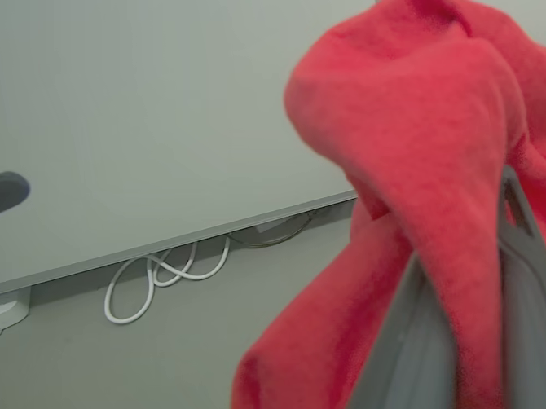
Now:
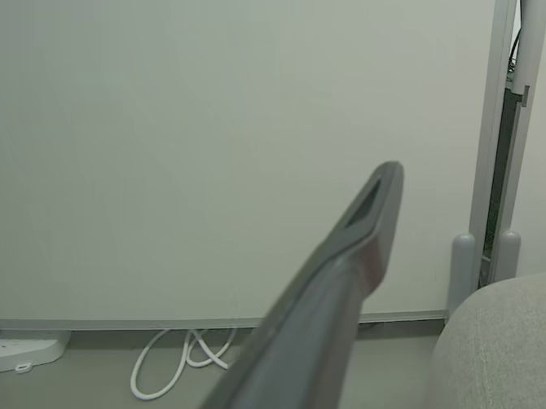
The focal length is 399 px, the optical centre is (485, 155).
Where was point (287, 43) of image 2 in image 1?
out of view
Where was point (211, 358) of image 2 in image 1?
[178, 275]
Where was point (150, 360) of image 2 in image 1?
[118, 292]
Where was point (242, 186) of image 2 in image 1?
[144, 100]
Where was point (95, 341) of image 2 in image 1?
[58, 293]
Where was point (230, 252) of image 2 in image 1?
[157, 170]
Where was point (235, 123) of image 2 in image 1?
[111, 33]
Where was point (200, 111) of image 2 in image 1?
[68, 28]
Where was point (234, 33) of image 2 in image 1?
out of view
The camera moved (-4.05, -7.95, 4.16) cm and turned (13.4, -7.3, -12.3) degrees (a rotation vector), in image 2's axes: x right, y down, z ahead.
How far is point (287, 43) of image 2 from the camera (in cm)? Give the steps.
Same point in image 1: out of view, so can't triangulate
Depth ≈ 51.6 cm
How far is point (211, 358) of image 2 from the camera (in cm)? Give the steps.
Same point in image 1: (178, 275)
Lens distortion: too large to triangulate
Depth ≈ 65.2 cm
